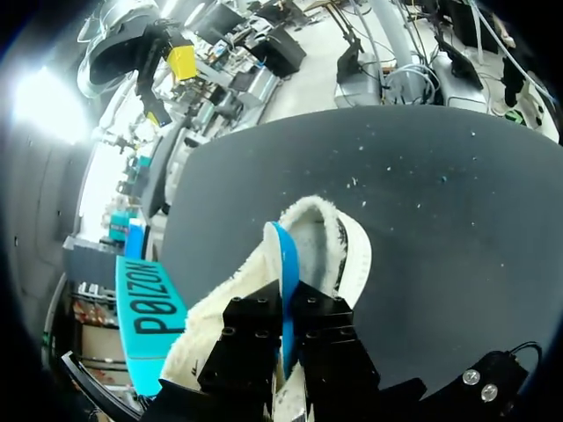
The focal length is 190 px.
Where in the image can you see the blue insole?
(283, 255)

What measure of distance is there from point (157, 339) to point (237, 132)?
40.5 centimetres

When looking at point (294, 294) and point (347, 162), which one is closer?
point (294, 294)

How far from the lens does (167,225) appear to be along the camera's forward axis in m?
0.496

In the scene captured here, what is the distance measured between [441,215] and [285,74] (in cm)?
223.7

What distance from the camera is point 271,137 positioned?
10.41 inches

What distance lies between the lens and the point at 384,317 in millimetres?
120

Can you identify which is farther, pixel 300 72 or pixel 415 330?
pixel 300 72

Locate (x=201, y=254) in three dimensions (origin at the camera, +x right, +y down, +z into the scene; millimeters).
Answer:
(-164, 68, 311)

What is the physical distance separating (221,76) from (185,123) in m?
1.039

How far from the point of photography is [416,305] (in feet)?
0.352

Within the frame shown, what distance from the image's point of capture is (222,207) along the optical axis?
297 millimetres

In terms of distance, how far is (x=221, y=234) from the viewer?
0.923ft

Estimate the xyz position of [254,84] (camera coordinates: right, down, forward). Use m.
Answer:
(-0.345, -1.308, 1.460)

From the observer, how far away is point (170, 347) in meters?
0.181

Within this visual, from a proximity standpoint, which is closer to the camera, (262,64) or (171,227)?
(171,227)

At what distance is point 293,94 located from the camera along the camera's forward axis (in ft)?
4.923

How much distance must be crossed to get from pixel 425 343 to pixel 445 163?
5.89 inches
